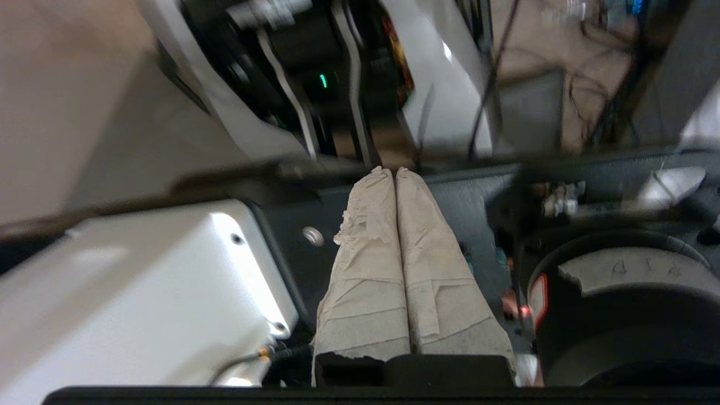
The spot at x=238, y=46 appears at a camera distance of 61.0 cm.
